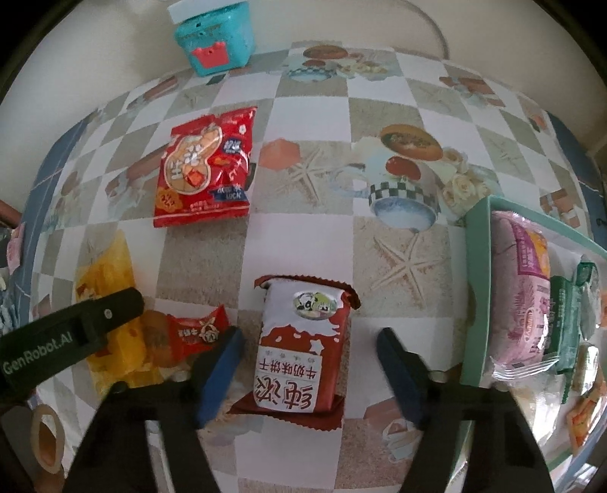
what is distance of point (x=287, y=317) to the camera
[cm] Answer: I'd say 10.4 centimeters.
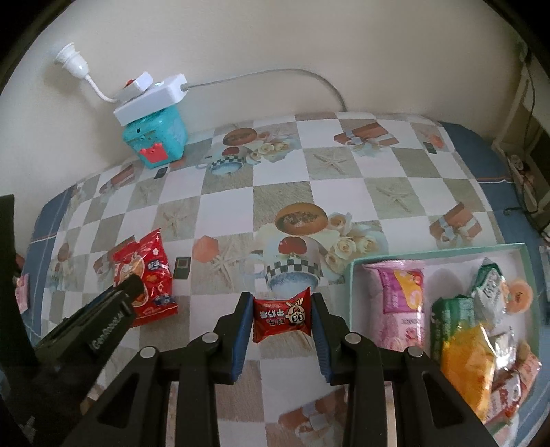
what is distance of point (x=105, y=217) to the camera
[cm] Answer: I'd say 25.6 centimeters.
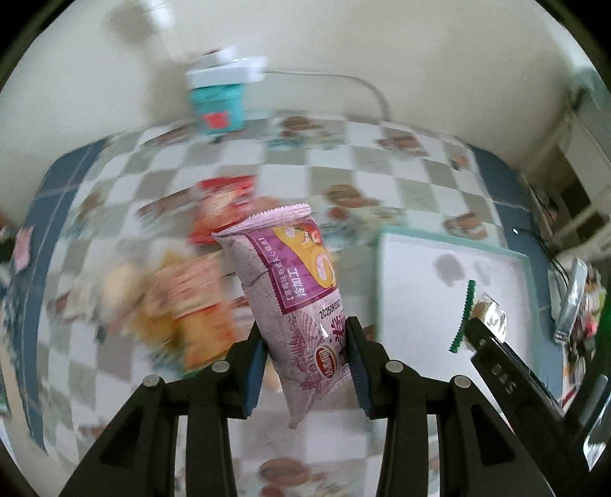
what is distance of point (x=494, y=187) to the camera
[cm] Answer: I'd say 35.0 centimeters.
